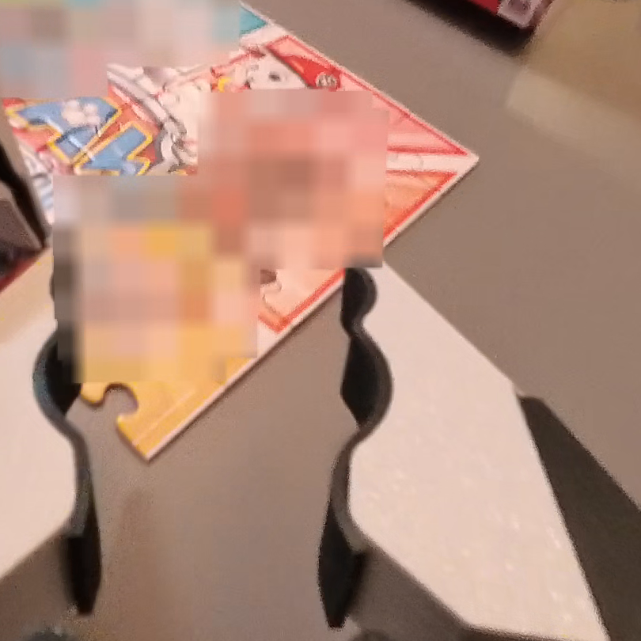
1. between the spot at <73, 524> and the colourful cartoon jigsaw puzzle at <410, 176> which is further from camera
the colourful cartoon jigsaw puzzle at <410, 176>
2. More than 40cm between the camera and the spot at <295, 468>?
no
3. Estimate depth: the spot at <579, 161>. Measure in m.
0.310m
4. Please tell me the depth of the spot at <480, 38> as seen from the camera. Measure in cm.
35.2cm
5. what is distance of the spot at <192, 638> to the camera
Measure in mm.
154mm
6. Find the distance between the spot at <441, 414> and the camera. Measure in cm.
9.1cm
